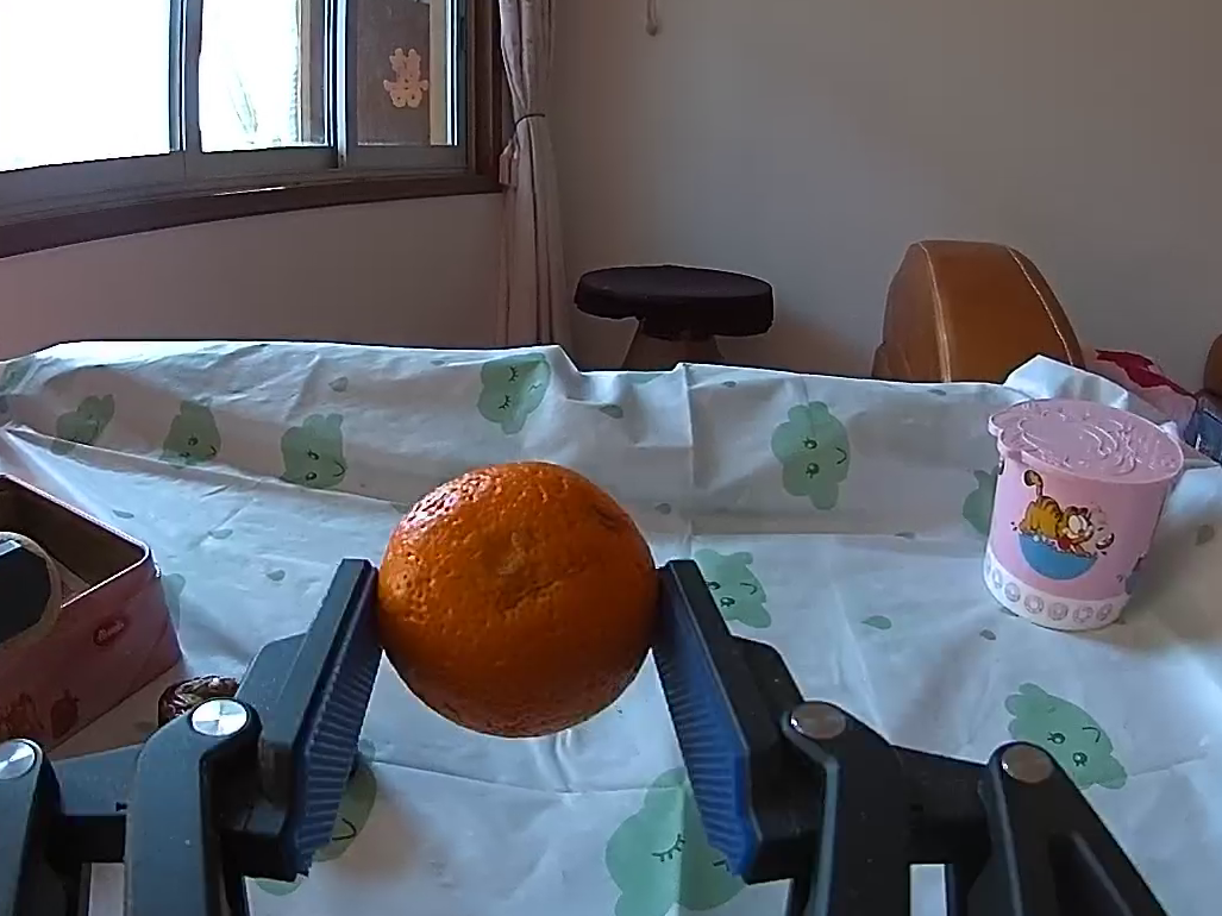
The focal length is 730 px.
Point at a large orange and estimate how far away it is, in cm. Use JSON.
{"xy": [517, 598], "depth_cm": 10.0}
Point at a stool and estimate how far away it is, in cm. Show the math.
Location: (675, 296)
Endpoints: (604, 319), (774, 312)
Size in pixels = √((774 - 604)² + (319 - 312)²) = 170 px
Physical size ≈ 49.3 cm
Distance from the camera = focal length × physical size / size in pixels = 730 × 49.3 / 170 = 211.7 cm
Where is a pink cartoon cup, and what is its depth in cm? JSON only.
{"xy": [1079, 521], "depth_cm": 23.6}
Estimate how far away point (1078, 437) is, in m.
0.263
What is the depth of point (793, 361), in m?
2.361
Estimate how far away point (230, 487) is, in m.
0.406
